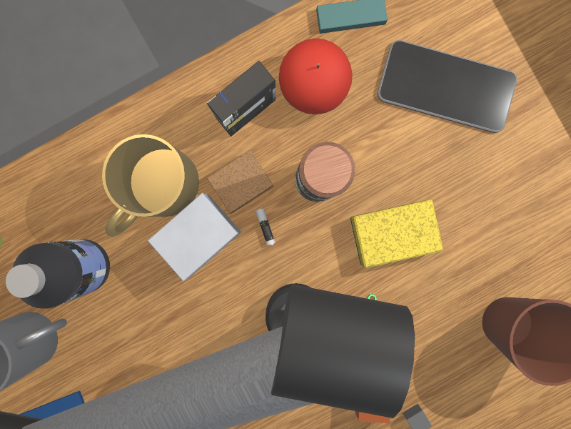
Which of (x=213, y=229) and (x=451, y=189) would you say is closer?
(x=213, y=229)

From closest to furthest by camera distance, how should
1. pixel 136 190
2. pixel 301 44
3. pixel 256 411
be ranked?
pixel 256 411 → pixel 301 44 → pixel 136 190

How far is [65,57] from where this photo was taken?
4.812 feet

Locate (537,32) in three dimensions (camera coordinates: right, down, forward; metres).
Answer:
(0.306, -0.220, 0.620)

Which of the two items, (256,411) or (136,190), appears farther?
(136,190)

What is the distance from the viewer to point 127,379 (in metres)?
0.610

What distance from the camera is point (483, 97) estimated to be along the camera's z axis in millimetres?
610

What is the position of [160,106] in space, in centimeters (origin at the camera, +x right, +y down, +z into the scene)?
(-14.9, -12.9, 61.3)

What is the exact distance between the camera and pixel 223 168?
0.592 meters

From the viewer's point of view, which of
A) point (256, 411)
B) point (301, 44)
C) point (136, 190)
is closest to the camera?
point (256, 411)

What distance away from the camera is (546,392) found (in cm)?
61.7

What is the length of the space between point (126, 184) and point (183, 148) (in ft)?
0.261

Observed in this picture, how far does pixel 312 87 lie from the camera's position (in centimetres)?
54.4

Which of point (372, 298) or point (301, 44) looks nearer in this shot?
point (301, 44)

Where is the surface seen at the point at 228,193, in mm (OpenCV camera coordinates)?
(-66, -24, 592)

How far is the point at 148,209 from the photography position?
1.994 feet

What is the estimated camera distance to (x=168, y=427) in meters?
0.286

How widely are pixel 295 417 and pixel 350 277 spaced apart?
17.9 centimetres

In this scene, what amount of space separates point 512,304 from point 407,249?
0.408 ft

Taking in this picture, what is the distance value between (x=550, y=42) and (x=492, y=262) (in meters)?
0.275

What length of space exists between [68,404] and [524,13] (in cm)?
71.6

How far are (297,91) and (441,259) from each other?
0.864ft

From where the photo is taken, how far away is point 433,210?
586mm
